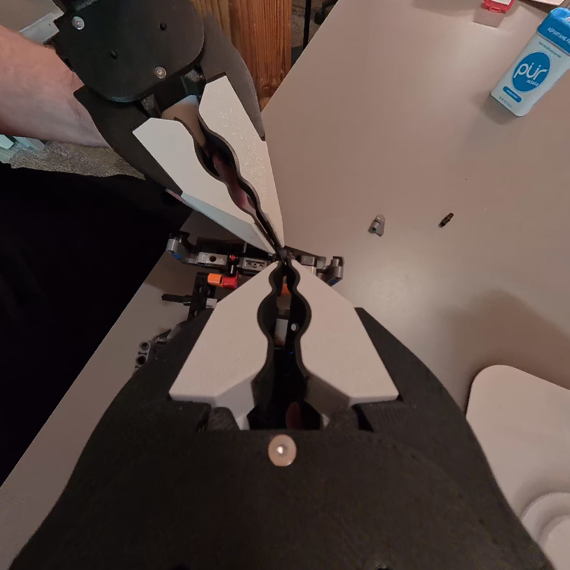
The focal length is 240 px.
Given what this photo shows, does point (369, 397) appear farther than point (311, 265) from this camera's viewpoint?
No

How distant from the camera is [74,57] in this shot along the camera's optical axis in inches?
4.80

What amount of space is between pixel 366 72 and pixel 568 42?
0.626 ft

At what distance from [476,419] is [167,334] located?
0.24m

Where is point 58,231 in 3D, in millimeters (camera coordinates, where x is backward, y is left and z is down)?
(-279, 264, -63)

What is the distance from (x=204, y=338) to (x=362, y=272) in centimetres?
18.4

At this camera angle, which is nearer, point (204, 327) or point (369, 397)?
point (369, 397)

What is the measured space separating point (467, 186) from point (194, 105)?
0.28 m

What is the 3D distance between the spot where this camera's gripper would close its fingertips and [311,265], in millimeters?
28

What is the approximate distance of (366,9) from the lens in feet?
1.17

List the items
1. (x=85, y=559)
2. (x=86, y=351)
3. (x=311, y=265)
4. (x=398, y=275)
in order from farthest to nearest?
1. (x=86, y=351)
2. (x=398, y=275)
3. (x=311, y=265)
4. (x=85, y=559)

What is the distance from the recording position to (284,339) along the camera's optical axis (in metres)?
0.17

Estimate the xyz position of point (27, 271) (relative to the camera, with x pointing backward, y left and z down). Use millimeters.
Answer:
(-233, 251, -13)

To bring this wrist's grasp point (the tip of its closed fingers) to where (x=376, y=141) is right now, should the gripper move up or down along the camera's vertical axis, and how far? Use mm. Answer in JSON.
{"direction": "up", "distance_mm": 153}

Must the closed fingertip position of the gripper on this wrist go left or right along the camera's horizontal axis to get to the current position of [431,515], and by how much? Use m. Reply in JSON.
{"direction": "right", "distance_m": 0.025}

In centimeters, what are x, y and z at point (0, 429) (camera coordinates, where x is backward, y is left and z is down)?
(-21.6, 25.8, 13.0)

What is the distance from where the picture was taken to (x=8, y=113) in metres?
0.21

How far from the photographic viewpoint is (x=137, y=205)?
0.35 m

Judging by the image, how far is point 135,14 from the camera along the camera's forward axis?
0.12 m

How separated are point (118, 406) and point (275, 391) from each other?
0.12 metres

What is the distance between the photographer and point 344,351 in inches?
3.02

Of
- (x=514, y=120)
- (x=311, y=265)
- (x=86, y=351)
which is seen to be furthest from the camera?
(x=514, y=120)

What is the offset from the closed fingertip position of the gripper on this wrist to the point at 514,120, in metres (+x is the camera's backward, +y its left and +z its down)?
(-0.134, -0.274, -0.182)

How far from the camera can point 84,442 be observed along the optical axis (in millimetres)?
188

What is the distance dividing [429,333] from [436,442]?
18.4cm

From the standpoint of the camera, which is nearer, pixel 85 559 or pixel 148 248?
pixel 85 559

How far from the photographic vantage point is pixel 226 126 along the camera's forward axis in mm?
140
